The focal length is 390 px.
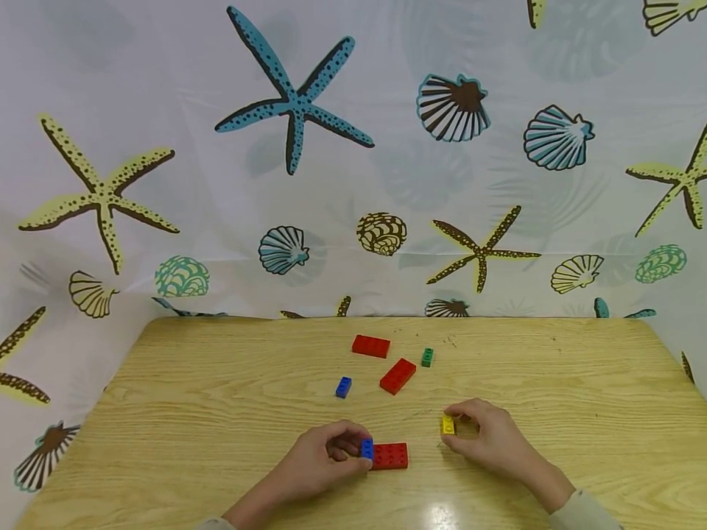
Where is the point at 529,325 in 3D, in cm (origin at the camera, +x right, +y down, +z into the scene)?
(35.6, 13.6, 75.7)

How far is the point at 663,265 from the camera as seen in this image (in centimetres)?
65.4

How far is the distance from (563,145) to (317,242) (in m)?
0.414

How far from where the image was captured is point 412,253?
0.665m

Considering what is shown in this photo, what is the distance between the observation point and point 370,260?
69.2 centimetres

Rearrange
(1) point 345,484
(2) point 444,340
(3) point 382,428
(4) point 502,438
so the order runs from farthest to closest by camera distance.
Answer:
(2) point 444,340
(3) point 382,428
(1) point 345,484
(4) point 502,438

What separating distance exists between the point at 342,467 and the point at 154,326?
0.496 m

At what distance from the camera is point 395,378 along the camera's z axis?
65.0 cm

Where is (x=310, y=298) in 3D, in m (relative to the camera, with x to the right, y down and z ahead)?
(-0.080, 0.071, 0.764)

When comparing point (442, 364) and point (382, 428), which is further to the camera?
point (442, 364)

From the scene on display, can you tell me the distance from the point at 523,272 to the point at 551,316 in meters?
0.166

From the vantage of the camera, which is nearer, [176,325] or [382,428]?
[382,428]

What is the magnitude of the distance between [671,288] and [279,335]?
739mm

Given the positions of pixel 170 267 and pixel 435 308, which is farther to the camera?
pixel 435 308

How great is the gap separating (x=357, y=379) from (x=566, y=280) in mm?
431

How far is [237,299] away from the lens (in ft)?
2.520

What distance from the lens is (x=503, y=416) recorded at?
1.627ft

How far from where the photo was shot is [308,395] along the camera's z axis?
65.0 cm

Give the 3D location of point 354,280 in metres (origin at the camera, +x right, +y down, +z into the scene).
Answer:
(0.003, 0.032, 0.735)

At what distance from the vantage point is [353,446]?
563mm

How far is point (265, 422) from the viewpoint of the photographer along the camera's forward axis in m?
0.618

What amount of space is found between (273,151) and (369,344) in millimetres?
392

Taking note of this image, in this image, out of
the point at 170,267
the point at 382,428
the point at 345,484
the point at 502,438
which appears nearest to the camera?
the point at 502,438
